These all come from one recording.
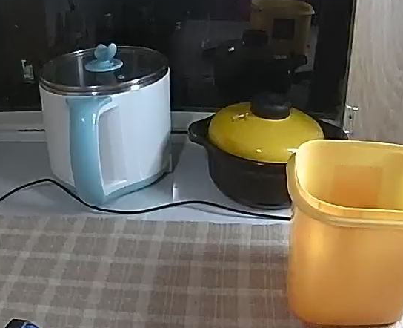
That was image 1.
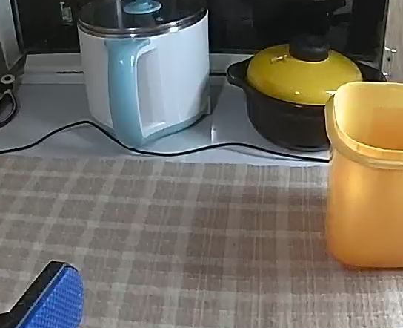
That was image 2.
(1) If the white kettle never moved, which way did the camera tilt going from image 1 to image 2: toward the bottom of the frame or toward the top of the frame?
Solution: toward the bottom of the frame
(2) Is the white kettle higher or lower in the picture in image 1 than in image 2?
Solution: lower
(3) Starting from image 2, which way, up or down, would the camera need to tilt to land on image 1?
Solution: up
